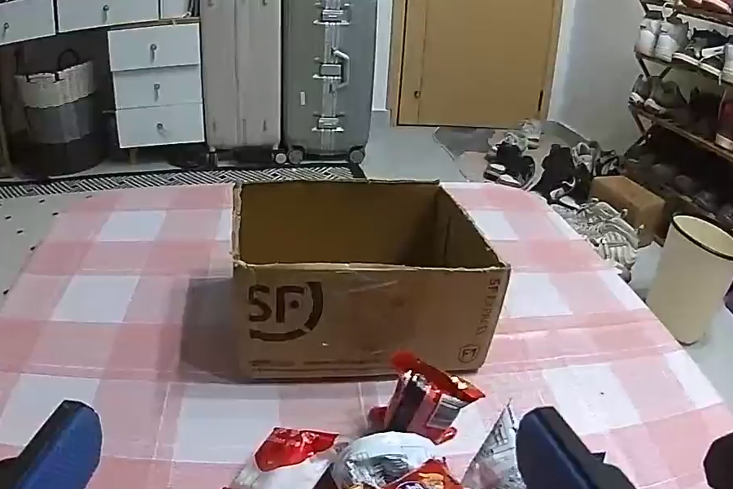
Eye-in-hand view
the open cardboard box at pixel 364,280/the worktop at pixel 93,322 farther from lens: The worktop
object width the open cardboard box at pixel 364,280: 20.3 centimeters
